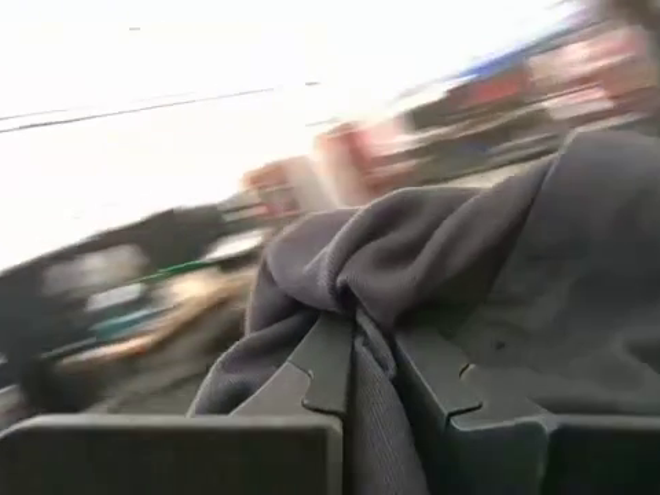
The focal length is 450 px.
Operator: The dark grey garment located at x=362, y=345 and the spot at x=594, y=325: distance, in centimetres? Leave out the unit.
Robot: 6.0
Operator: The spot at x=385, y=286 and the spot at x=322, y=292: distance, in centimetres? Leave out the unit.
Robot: 1.4
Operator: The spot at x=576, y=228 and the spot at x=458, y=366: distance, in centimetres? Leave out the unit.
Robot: 5.6
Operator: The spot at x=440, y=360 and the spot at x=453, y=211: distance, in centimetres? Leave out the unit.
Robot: 4.2
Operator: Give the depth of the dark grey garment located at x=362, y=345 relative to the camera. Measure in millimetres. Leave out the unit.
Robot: 89
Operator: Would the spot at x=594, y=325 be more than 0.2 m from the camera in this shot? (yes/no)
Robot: no
